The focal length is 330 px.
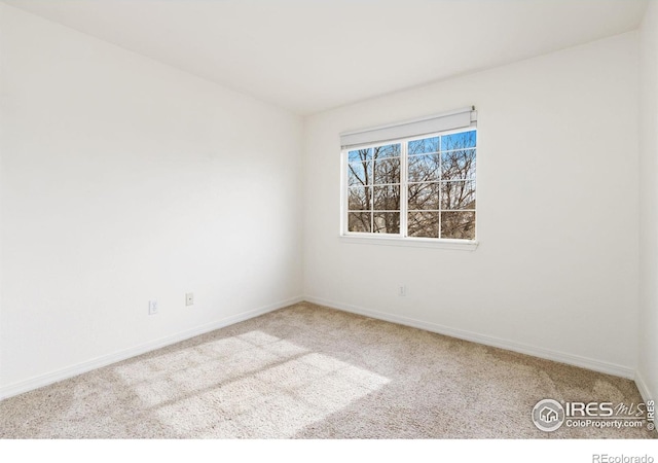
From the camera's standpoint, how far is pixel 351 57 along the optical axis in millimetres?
2674

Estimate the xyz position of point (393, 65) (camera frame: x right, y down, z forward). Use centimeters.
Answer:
(55, -143, 282)

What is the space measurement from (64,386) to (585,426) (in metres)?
3.15

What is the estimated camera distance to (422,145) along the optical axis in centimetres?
342

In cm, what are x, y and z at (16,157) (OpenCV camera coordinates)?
(-197, -47, 207)

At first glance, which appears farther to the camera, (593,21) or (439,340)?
(439,340)

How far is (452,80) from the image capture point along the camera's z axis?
3068 mm

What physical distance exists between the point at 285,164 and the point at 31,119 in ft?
7.74

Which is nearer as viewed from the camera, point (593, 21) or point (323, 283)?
point (593, 21)

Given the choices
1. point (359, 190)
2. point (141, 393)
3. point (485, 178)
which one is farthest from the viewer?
point (359, 190)

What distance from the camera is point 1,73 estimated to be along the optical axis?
2.01m

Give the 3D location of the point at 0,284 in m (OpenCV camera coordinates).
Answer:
(-2.04, 0.33, 2.03)

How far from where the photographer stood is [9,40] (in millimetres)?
2043

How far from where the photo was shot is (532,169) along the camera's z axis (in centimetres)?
267

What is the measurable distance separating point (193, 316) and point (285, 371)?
121 cm

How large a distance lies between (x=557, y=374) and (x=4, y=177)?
392 centimetres

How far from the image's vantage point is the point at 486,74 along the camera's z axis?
9.46 ft

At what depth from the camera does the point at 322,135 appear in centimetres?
407

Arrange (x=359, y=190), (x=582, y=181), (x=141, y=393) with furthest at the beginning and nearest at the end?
(x=359, y=190)
(x=582, y=181)
(x=141, y=393)

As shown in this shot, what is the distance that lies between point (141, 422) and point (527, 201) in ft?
10.2

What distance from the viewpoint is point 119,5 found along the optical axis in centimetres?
205

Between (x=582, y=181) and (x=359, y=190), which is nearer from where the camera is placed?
(x=582, y=181)

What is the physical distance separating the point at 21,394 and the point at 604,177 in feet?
13.8
